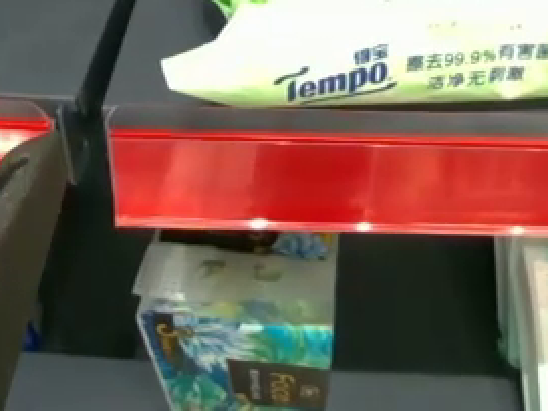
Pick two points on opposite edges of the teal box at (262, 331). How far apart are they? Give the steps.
Real size ~ 13.2 cm
Opposite edges: (140, 326), (333, 335)
Size in the image = sqrt((333 - 140)**2 + (335 - 326)**2) = 193 px
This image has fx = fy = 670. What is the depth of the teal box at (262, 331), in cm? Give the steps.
Depth = focal length * real size / size in the image = 670 * 13.2 / 193 = 45.8 cm
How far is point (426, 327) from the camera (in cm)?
63.9
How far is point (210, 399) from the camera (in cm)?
54.5
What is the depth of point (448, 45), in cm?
21.7
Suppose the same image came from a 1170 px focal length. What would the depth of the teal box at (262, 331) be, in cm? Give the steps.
Depth = focal length * real size / size in the image = 1170 * 13.2 / 193 = 80.0 cm
